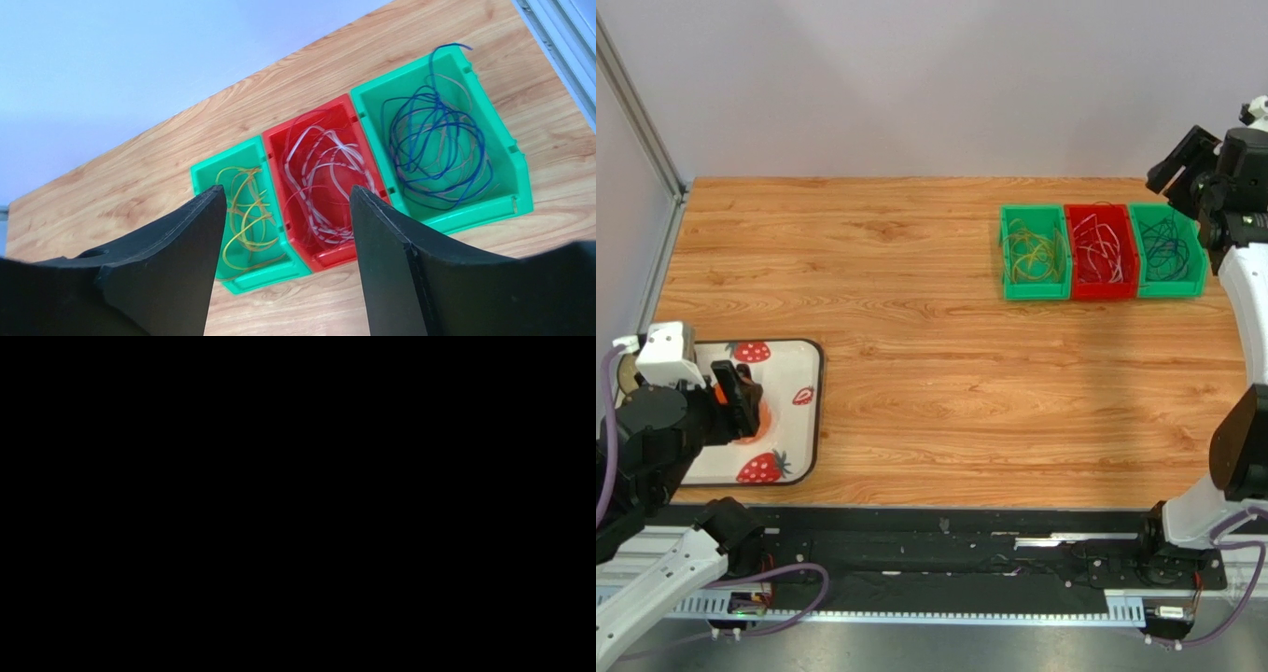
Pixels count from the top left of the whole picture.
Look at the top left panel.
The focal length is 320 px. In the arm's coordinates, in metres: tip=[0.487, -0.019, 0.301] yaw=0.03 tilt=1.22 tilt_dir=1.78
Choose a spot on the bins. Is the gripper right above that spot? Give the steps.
Bins: at (487, 212)
Going straight down, the gripper lands at: (386, 231)
Offset right in the picture ≈ 0.105 m
Offset up in the picture ≈ 0.010 m
Picture right, in the arm's axes = (cos(yaw), sin(yaw)) = (cos(0.03), sin(0.03)) = (1.000, 0.030)
Picture up, in the arm's axes = (-sin(yaw), cos(yaw)) = (-0.030, 1.000)
Move = offset right × picture right + offset up × picture up = 0.105 × (1.000, 0.030) + 0.010 × (-0.030, 1.000) = (0.105, 0.013) m
New position = tip + move = (0.487, -0.019) + (0.105, 0.013) = (0.592, -0.006) m
Length of the move = √(0.105² + 0.013²) = 0.106 m
Lined up (within 0.02 m)? 0.106 ≥ 0.02, so no
